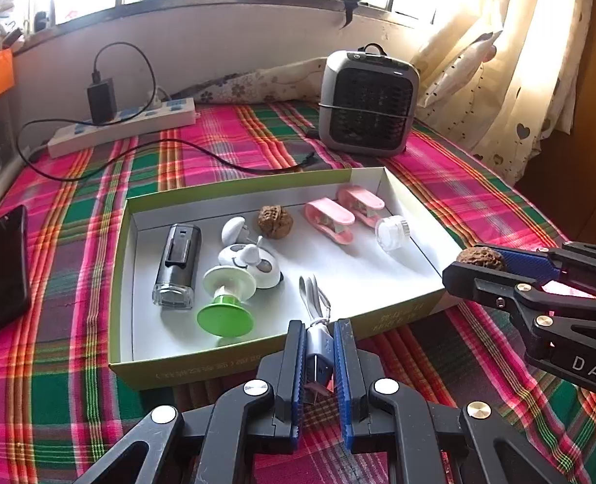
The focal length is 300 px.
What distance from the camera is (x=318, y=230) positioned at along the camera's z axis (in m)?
0.258

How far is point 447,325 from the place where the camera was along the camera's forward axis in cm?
19.7

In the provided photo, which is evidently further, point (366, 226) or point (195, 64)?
point (195, 64)

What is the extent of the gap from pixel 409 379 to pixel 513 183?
37.76 inches

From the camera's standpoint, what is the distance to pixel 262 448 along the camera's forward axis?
6.2 centimetres

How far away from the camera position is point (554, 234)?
0.998ft

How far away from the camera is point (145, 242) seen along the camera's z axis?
23.0 cm

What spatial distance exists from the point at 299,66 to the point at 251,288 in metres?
0.445

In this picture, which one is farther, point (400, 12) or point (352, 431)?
point (400, 12)

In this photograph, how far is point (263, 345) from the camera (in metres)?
0.144

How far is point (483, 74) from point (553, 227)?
527mm

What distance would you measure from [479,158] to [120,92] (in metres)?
0.965

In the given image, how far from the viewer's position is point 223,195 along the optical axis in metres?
0.247

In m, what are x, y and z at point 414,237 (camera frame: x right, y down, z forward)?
(0.104, -0.005, 0.256)

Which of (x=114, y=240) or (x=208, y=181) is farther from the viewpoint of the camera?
(x=208, y=181)

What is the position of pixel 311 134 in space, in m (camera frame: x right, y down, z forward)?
(0.018, -0.152, 0.406)

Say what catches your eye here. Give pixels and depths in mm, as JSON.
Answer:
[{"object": "box", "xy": [133, 208], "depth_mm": 222}]

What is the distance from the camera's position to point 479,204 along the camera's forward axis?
1.082 ft
